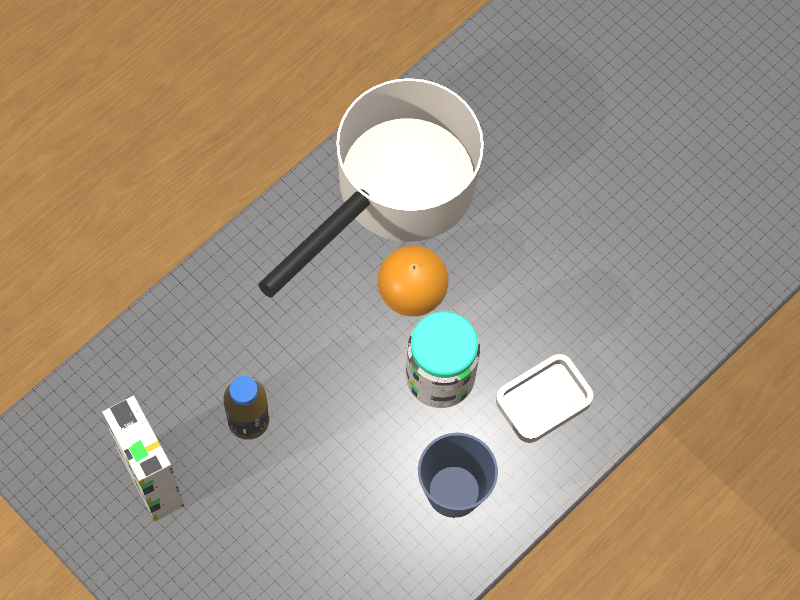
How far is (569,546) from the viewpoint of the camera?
9.286 ft

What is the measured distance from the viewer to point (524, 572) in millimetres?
2814

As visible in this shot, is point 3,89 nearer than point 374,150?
No

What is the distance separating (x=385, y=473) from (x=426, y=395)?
100mm

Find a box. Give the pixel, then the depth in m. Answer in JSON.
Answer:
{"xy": [143, 458], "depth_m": 1.933}

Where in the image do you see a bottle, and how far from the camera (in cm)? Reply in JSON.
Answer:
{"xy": [246, 408], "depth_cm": 203.2}

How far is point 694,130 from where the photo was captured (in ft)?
7.45

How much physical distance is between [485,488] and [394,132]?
46.8 centimetres

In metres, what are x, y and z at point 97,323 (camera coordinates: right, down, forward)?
(-0.479, 0.037, 2.945)

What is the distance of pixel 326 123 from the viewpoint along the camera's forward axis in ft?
10.12

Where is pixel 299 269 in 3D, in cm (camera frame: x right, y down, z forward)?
(-11.2, -3.4, 207.4)

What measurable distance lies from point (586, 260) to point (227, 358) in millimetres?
439

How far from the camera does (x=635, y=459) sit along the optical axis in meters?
2.88

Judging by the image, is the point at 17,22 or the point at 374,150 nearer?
the point at 374,150

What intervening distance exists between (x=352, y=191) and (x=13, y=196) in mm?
1047

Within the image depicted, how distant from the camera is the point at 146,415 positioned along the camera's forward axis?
2121 millimetres

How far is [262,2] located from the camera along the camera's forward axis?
316.7cm

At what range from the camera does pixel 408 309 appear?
212.5 centimetres

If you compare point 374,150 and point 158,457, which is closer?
point 158,457
